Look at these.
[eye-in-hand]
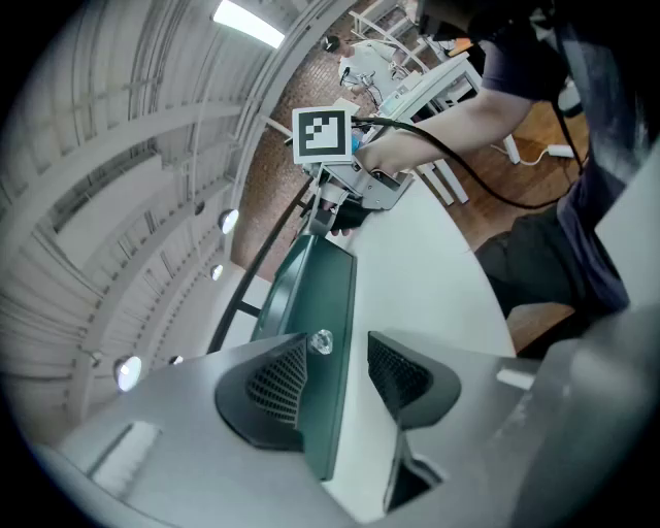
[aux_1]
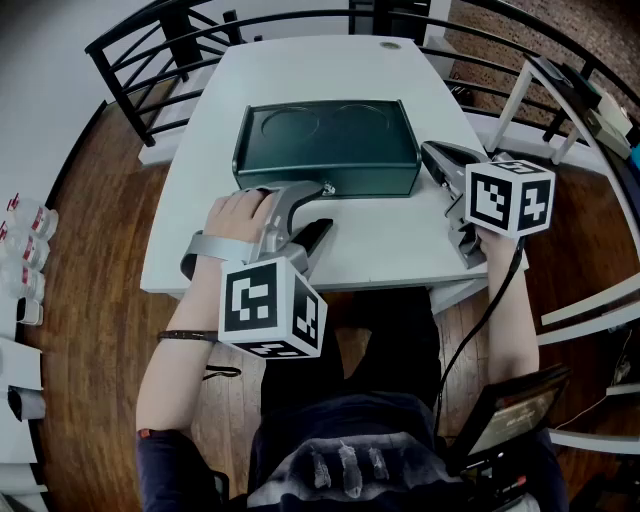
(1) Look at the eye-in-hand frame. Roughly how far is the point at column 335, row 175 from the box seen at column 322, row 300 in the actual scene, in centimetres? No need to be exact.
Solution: Roughly 13 centimetres.
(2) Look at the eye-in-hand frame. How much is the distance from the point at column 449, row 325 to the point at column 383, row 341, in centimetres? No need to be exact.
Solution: roughly 5 centimetres
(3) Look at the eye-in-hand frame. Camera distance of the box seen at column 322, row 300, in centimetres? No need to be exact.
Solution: 16 centimetres.
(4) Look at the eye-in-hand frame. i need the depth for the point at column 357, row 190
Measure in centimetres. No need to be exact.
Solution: I'd estimate 17 centimetres.
